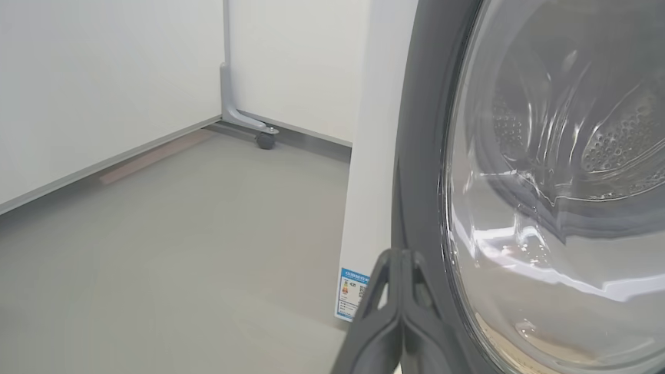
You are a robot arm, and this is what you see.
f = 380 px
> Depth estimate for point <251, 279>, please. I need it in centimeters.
72.7 cm or so.
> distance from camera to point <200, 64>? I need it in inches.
Roughly 43.8 in.
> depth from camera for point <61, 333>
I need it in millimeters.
Its depth is about 612 mm.
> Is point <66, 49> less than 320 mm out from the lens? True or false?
false
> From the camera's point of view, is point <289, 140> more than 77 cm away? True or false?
true
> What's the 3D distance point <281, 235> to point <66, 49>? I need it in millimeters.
They're about 535 mm apart.
